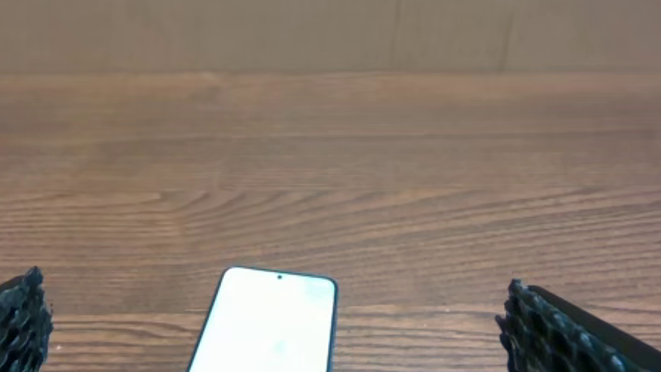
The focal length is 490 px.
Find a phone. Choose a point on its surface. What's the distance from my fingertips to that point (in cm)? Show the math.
Where the fingertips would meet: pixel (277, 304), depth ≈ 9.5 cm
Phone: pixel (261, 357), depth ≈ 26.3 cm
Forward = object depth - fingertip depth = 26.3 - 9.5 = 16.8 cm
Right of the fingertips ≈ -1.0 cm
Down from the fingertips ≈ 8.9 cm
Straight-line distance = sqrt(forward^2 + right^2 + down^2) = sqrt(16.8^2 + (-1.0)^2 + 8.9^2) = 19.0 cm
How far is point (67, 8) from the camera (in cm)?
58.2
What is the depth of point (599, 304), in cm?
30.6
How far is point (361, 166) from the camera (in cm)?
43.9
